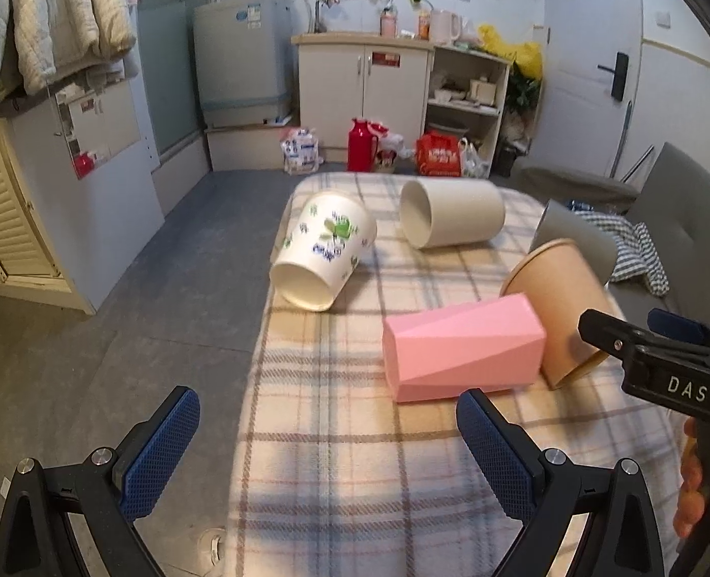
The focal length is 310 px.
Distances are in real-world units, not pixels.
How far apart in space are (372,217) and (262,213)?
120.1 centimetres

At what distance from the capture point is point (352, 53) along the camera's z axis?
134.2 cm

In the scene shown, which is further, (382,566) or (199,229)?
(199,229)

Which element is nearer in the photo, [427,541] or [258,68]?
[427,541]

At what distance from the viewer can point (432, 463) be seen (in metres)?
0.169

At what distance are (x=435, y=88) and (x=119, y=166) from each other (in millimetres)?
1740

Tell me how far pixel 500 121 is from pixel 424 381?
79.15 inches

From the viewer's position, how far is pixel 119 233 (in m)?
0.969

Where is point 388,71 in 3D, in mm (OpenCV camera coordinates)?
(208, -1181, 1405)

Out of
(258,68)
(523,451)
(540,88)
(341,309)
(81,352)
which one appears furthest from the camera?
(540,88)

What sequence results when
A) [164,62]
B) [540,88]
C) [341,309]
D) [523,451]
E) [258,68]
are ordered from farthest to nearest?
[540,88] > [258,68] > [164,62] > [341,309] > [523,451]

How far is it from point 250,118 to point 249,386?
5.758 ft

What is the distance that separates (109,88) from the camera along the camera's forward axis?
27.88 inches

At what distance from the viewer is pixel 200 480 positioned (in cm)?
53.8

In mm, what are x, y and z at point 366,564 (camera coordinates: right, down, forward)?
(11, 149, 122)

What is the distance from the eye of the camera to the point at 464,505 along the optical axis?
0.148 meters

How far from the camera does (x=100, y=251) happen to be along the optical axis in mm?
871

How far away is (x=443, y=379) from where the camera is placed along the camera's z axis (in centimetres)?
16.7

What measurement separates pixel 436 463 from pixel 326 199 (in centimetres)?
21.3

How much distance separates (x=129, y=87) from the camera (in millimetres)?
828

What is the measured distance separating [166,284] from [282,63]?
1.329 m

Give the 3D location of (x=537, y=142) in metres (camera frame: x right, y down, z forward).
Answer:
(1.242, -0.976, 1.674)

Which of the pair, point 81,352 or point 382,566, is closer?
point 382,566
